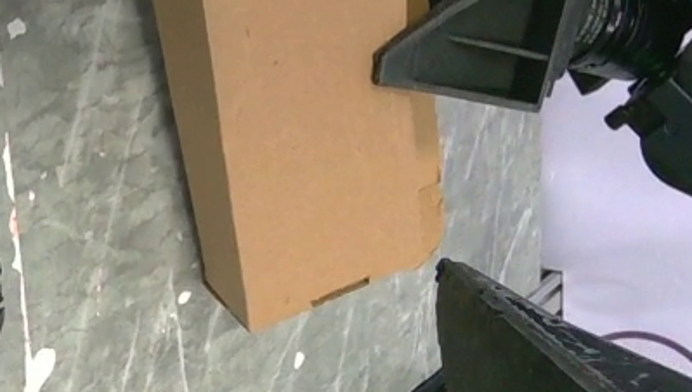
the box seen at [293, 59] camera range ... 11.4 inches
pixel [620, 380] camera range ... 3.6 inches
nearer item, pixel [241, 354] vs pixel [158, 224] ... Pixel [158, 224]
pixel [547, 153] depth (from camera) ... 32.3 inches
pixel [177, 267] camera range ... 13.1 inches
